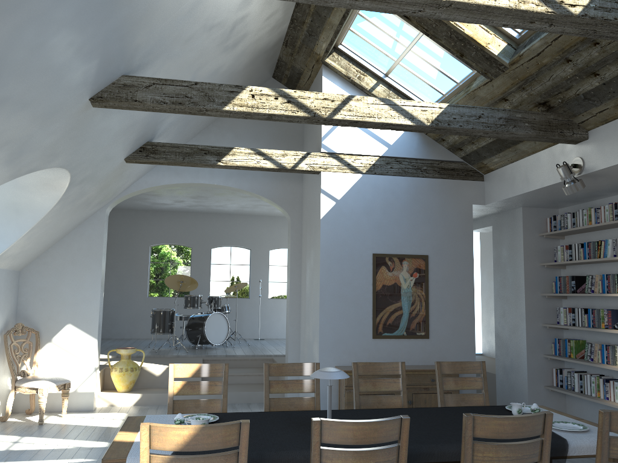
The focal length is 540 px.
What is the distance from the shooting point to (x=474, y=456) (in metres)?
2.57

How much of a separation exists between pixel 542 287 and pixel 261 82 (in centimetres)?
483

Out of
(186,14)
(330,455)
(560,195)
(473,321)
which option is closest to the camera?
(330,455)

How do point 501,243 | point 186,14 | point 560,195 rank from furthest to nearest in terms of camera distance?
1. point 501,243
2. point 560,195
3. point 186,14

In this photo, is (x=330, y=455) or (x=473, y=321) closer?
(x=330, y=455)

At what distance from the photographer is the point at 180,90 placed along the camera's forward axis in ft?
14.6

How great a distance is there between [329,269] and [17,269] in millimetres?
4032

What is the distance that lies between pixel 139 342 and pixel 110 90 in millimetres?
7853

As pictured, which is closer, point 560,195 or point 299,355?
point 560,195

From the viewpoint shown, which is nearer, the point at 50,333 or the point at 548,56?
the point at 548,56

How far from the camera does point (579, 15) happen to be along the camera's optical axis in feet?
9.63

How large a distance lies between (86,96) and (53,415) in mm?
4464

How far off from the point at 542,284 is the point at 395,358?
2.26 metres

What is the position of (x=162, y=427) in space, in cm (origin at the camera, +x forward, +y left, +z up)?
(227, 62, -83)

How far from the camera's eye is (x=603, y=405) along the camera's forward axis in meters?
6.31

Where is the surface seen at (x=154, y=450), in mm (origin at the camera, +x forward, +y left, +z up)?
(2791, 807, -1144)

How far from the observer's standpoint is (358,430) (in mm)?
2416

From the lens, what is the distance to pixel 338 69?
675cm

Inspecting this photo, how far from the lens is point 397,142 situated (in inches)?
272

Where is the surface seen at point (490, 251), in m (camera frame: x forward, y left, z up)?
(9.92, -3.36, -0.37)

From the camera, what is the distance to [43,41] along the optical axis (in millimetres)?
3244

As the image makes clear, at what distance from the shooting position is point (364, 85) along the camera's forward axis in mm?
6794

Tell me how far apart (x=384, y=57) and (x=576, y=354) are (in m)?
4.33
